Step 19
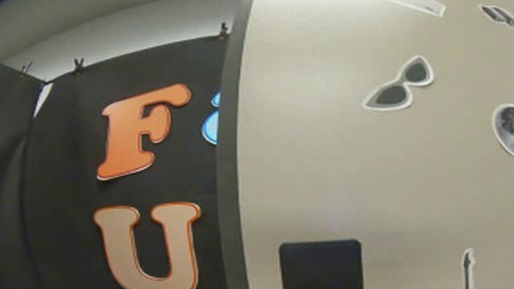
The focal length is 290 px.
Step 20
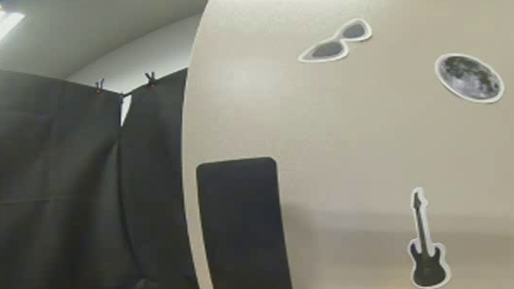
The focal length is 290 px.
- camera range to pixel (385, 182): 12.9cm.
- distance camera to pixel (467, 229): 11.0cm.
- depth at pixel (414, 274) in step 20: 11.2cm.
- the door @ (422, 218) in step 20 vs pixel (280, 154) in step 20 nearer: The door @ (422, 218) in step 20.
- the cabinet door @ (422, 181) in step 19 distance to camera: 15.1cm.
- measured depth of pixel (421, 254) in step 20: 11.4cm.
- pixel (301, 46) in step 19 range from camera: 19.8cm.
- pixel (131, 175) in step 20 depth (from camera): 56.4cm.
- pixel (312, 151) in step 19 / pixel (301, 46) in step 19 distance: 9.2cm.
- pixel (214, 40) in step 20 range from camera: 18.5cm.
